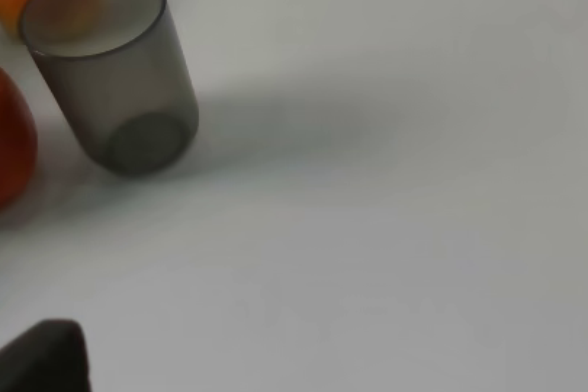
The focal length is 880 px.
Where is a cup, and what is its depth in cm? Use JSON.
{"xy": [99, 35], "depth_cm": 42.4}
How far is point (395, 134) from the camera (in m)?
0.494
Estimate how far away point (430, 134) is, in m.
0.493
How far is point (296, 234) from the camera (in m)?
0.448
